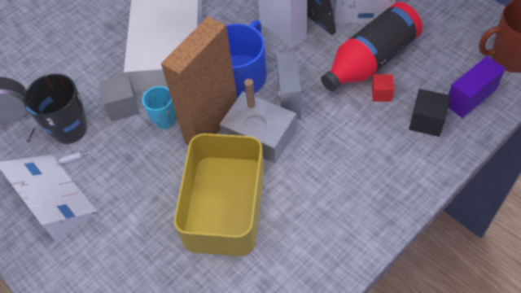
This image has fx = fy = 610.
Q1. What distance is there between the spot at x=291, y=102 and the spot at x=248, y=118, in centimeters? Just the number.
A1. 7

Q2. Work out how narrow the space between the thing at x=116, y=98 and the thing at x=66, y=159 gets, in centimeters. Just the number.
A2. 6

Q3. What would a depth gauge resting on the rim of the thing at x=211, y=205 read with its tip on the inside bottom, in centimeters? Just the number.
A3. 6

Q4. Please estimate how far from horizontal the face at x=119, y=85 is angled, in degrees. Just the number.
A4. 0

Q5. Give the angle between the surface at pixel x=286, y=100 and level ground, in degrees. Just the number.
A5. 90

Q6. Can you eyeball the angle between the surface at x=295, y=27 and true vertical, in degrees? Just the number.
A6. 0

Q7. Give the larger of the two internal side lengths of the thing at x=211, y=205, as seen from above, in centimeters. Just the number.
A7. 15

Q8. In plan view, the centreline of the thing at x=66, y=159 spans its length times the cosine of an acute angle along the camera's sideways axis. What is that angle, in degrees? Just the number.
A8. 19

